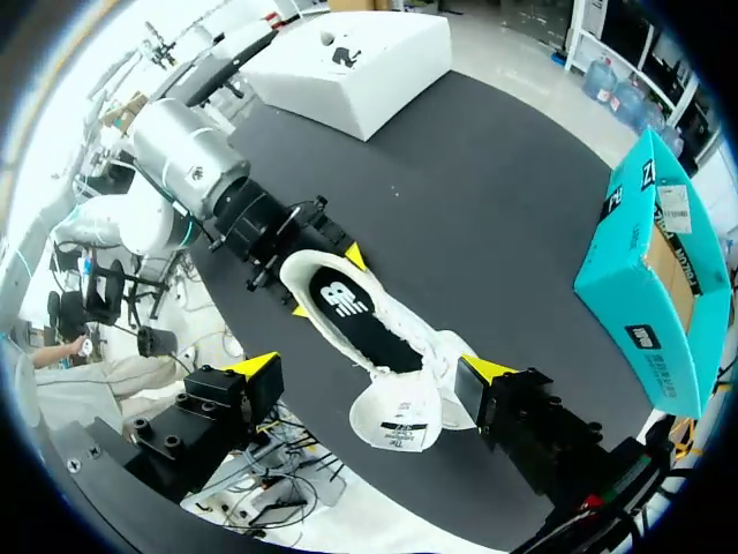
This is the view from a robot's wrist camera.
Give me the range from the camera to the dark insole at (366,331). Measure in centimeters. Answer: 28.9 cm.
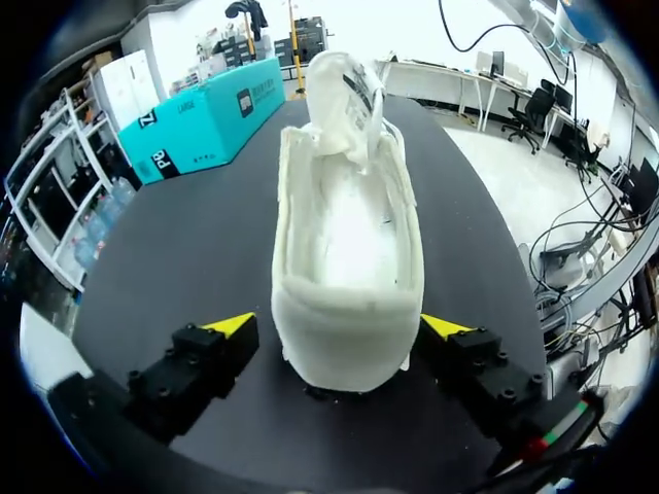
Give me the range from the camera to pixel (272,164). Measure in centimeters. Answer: 31.3 cm.
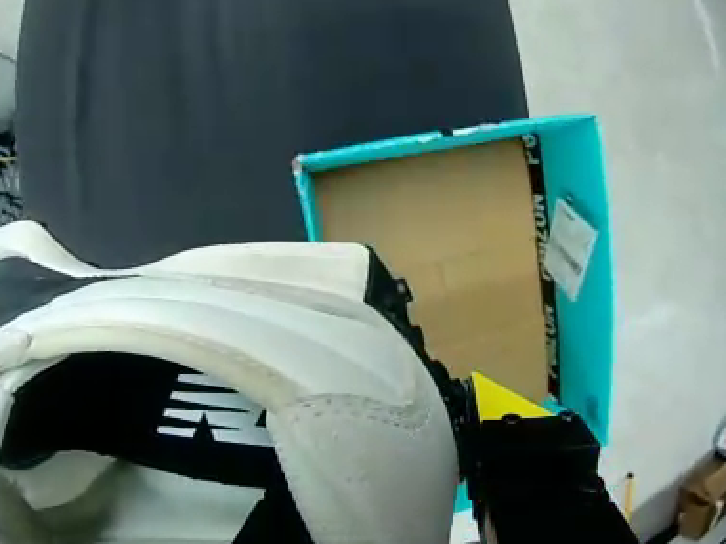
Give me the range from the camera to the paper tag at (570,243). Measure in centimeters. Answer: 41.8 cm.
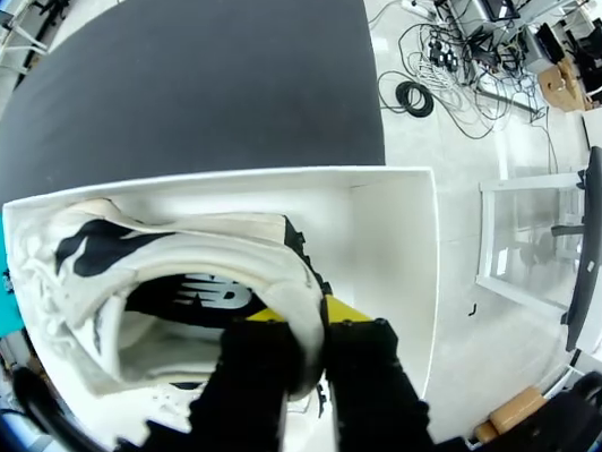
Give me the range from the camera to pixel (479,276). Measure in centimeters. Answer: 102.7 cm.
